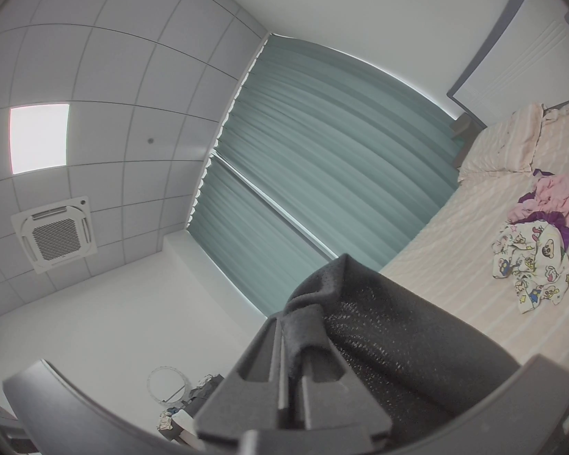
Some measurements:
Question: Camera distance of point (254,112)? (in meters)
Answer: 1.903 m.

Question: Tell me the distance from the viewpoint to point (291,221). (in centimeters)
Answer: 200.8 cm.

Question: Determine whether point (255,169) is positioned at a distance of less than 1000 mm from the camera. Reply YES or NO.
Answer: NO.

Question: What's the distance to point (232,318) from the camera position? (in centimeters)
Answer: 235.9 cm.

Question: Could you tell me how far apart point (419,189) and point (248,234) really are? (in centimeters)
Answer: 205.3 cm.

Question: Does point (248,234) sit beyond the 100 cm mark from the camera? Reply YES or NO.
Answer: YES.

